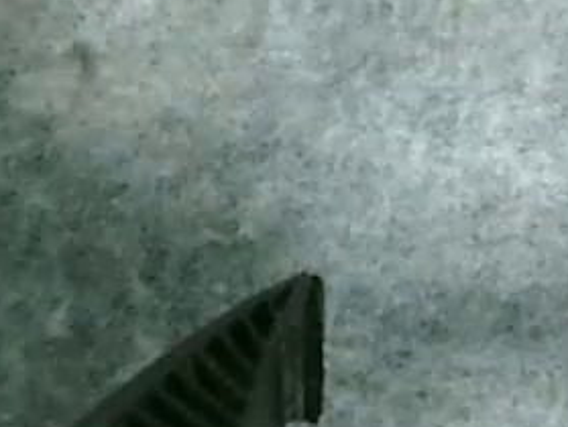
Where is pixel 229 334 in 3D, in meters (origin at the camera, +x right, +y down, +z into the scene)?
(-0.006, 0.014, 0.114)

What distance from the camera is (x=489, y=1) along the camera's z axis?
135mm

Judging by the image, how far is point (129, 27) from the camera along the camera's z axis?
0.140 m

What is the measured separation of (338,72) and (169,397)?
2.21 inches

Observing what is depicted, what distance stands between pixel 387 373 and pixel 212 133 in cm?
4.3

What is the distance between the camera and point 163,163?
0.137 m

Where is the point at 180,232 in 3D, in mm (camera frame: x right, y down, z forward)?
(-15, 3, 136)

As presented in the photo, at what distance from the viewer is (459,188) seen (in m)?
0.133

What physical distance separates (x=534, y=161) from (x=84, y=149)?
0.066 m

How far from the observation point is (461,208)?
133 millimetres

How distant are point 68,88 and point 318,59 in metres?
0.037

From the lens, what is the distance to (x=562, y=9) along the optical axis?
134 millimetres

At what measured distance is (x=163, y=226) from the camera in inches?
5.38

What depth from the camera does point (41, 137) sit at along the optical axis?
0.457 feet

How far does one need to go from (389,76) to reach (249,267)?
35mm

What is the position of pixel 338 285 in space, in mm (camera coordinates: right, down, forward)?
(8, 10, 133)

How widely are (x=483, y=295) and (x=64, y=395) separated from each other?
6.0cm

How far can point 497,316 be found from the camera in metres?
0.131
